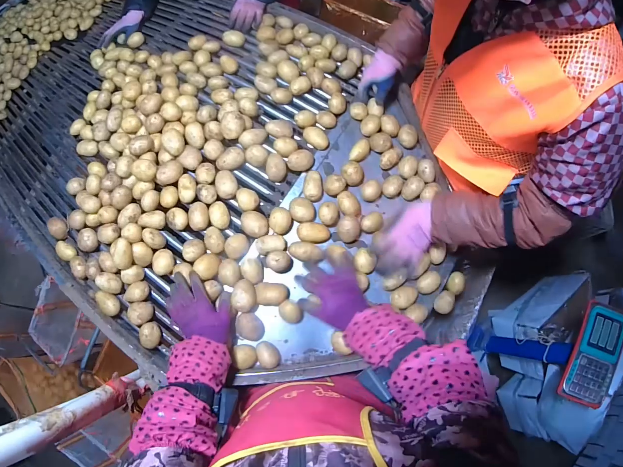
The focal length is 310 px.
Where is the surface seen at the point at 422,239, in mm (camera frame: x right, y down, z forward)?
(224, 15, 592)

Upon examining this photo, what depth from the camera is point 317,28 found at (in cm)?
73.9

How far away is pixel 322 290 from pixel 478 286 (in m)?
0.51

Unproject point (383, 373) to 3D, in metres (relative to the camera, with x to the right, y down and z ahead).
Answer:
(0.122, 0.227, 0.457)

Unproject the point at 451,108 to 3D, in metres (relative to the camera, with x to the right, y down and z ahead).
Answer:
(0.254, -0.212, 0.472)

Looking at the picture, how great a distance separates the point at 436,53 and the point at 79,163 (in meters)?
0.86

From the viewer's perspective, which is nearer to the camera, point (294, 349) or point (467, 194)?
point (467, 194)

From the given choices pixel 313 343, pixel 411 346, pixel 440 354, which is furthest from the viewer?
pixel 313 343

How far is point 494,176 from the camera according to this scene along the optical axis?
0.55m

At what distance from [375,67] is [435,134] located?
0.701 ft

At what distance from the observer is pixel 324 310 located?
1.872ft

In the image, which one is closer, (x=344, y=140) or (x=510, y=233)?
(x=510, y=233)

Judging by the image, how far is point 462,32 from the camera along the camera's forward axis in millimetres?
355

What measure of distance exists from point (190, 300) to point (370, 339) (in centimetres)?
33.7

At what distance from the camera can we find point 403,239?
1.945 ft

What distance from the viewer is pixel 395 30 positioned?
56.4cm

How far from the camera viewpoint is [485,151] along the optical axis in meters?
0.45

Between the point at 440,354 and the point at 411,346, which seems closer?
the point at 440,354

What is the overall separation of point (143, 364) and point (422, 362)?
527 millimetres

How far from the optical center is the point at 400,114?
2.460 ft

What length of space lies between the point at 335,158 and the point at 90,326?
33.70 inches

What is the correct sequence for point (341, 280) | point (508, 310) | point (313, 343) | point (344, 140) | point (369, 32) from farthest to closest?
point (508, 310), point (369, 32), point (344, 140), point (313, 343), point (341, 280)

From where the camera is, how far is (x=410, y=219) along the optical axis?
23.12 inches
